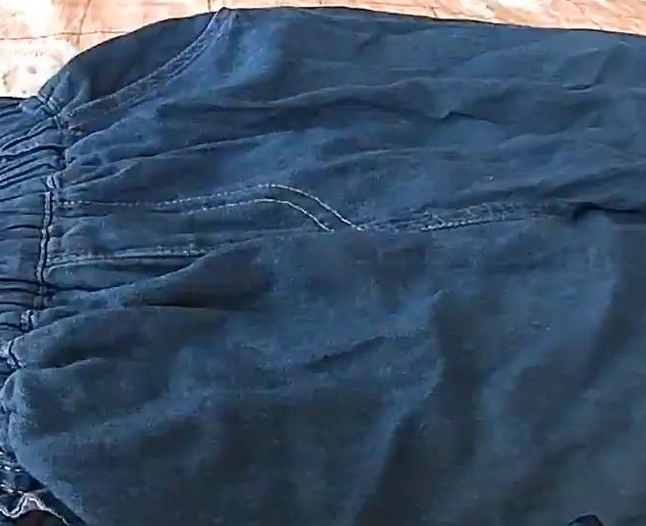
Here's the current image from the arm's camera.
**What is the true 3D distance from pixel (539, 515) to pixel (283, 356), in cm? Leave out the unit.**
8.3

**What's the depth to pixel (465, 222), in cm? Leave out the unit.**
20.6

**What margin of depth does pixel (391, 160) have over pixel (539, 515), in cm? Leave out the unit.**
7.8

**Does the gap between the lens and pixel (531, 344) exceed 10 cm? (Y/N)**
Y

**Which one is more in the foreground, pixel (283, 356) or pixel (627, 249)?**
pixel (283, 356)

**how far between pixel (627, 249) and pixel (465, 222)
Report lengths in cm. Leave out the unit.**
6.9

**From where this photo was taken, how far away is pixel (491, 134), in cm? Leave out the unit.**
25.9

